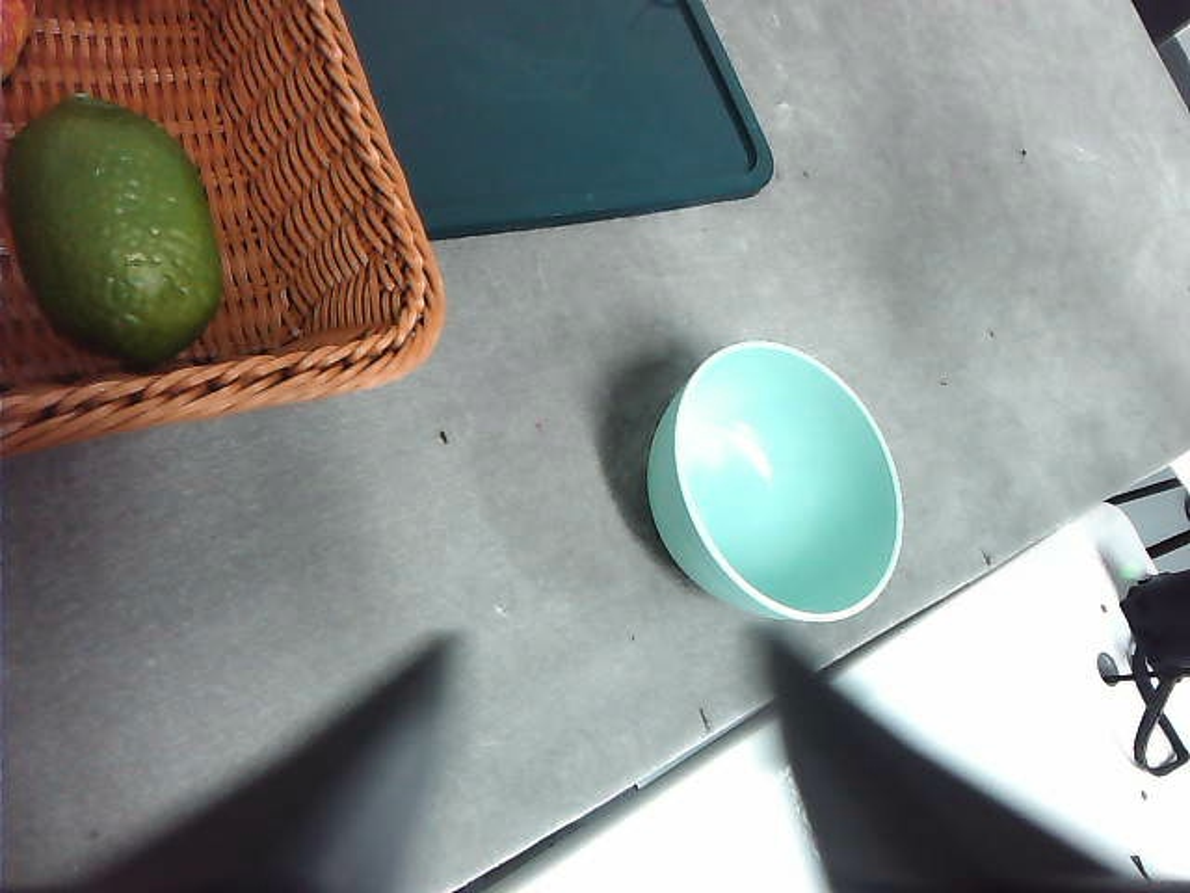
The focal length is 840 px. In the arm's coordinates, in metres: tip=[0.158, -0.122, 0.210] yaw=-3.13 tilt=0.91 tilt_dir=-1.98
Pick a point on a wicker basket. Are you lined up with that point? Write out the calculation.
Wicker basket: at (354, 224)
Where the gripper would land if lowered straight down: (343, 768)
Error right in the picture ≈ -0.030 m
Error up in the picture ≈ 0.173 m
Picture right, in the arm's axes = (cos(yaw), sin(yaw)) = (cos(-3.13), sin(-3.13)) = (-1.000, -0.012)
Picture up, in the arm's axes = (-sin(yaw), cos(yaw)) = (0.012, -1.000)
Move = error right * picture right + error up * picture up = -0.030 * (-1.000, -0.012) + 0.173 * (0.012, -1.000) = (0.032, -0.173) m
Target = tip + move = (0.158, -0.122) + (0.032, -0.173) = (0.190, -0.295) m
Length of the move = sqrt(0.032^2 + (-0.173)^2) = 0.176 m
Lined up (within 0.02 m)? 0.176 >= 0.02, so no
